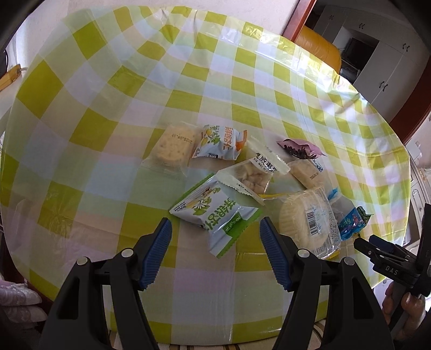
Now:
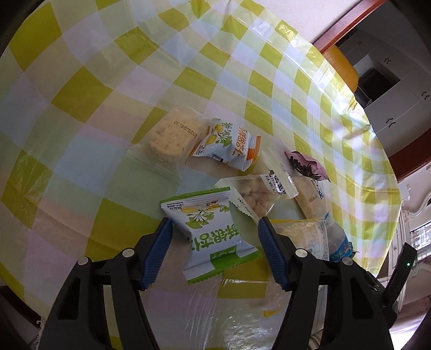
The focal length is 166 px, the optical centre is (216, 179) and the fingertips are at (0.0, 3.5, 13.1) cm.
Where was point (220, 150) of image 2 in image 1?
[212, 148]
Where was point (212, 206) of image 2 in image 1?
[207, 193]
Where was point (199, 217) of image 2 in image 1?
[201, 205]
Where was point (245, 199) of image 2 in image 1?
[243, 183]
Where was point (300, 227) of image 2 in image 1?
[297, 195]
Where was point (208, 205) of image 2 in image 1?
[204, 194]
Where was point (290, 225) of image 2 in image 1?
[287, 195]
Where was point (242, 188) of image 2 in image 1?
[238, 174]
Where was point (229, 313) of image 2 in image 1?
[249, 286]
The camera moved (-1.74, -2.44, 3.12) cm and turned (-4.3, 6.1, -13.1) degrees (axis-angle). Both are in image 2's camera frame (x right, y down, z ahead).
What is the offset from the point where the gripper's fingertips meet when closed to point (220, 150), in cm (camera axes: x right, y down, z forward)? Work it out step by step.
Same point in image 1: (212, 148)
Lens distortion: small
Without the rotation = (212, 148) rotated by (4.3, -6.1, 13.1) degrees = (203, 133)
Parallax in x = 203 − 220 = -17 px
Pixels from centre = 203 − 216 = -13 px
Depth = (focal length × move right − pixels from centre × move ahead) / parallax = (166 × (-1.74) − (-13) × 3.12) / (-17) = (-288.84 − (-40.56)) / (-17) = -248.28 / (-17) = 14.6 cm
Right of the camera = (x − centre x) × depth / focal length = (220 − 216) × 14.6 / 166 = 0.4 cm
Down from the camera = (y − centre y) × depth / focal length = (150 − 179) × 14.6 / 166 = -2.6 cm
Offset = (right, down, depth) − fingertips = (0.4, -2.6, 14.6) − (0.0, 3.5, 13.1) = (0.4, -6.1, 1.5) cm
Between the fingers? no
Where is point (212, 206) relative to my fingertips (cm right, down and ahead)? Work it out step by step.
Same point in image 1: (207, 193)
Lens distortion: small
Without the rotation = (207, 193) rotated by (4.3, -6.1, 13.1) degrees = (188, 176)
Parallax in y = 176 − 206 = -30 px
Pixels from centre = 176 − 179 = -3 px
Depth = (focal length × move down − pixels from centre × move ahead) / parallax = (166 × (-2.44) − (-3) × 3.12) / (-30) = (-405.04 − (-9.36)) / (-30) = -395.68 / (-30) = 13.2 cm
Right of the camera = (x − centre x) × depth / focal length = (212 − 216) × 13.2 / 166 = -0.3 cm
Down from the camera = (y − centre y) × depth / focal length = (206 − 179) × 13.2 / 166 = 2.1 cm
Offset = (right, down, depth) − fingertips = (-0.3, 2.1, 13.2) − (0.0, 3.5, 13.1) = (-0.3, -1.4, 0.1) cm
Between the fingers? maybe
